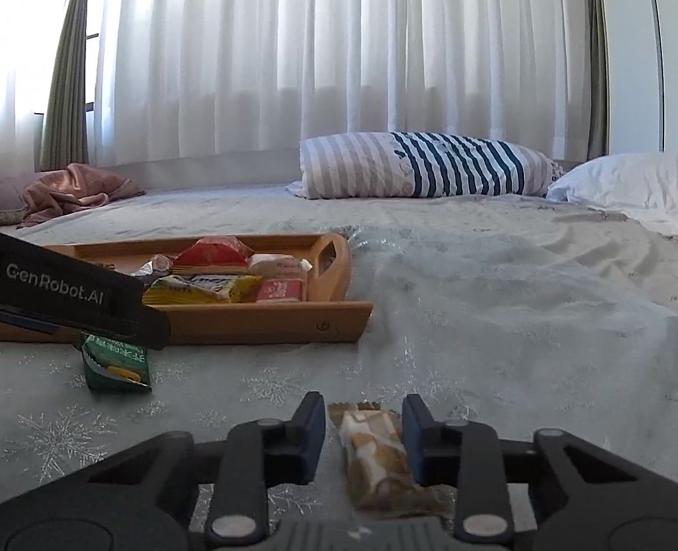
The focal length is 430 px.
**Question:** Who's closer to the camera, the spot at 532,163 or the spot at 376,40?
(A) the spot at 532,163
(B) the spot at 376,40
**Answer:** A

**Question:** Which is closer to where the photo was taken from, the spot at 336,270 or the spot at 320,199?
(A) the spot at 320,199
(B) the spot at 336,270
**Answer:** B

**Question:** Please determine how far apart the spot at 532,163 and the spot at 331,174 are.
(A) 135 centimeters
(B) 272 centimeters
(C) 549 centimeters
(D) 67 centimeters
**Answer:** D

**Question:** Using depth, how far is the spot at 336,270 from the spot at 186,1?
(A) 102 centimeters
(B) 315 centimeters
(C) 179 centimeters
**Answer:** C

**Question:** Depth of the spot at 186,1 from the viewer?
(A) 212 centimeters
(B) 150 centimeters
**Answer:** B

